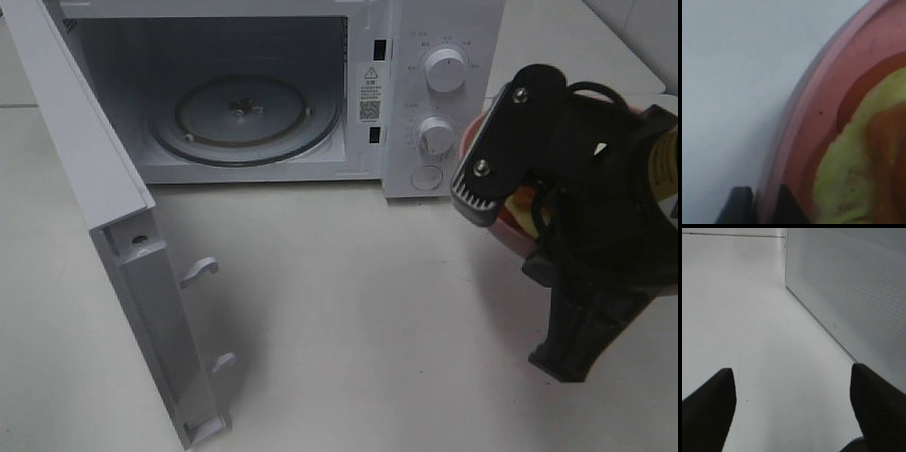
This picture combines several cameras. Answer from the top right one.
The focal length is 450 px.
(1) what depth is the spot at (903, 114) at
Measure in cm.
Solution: 14.2 centimeters
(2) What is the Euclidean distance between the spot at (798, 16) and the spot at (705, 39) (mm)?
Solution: 70 millimeters
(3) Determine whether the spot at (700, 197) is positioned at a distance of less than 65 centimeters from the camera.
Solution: yes
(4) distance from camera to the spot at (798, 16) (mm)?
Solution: 328 millimeters
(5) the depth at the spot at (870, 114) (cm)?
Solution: 14.7 centimeters
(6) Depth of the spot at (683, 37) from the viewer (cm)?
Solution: 29.4 centimeters
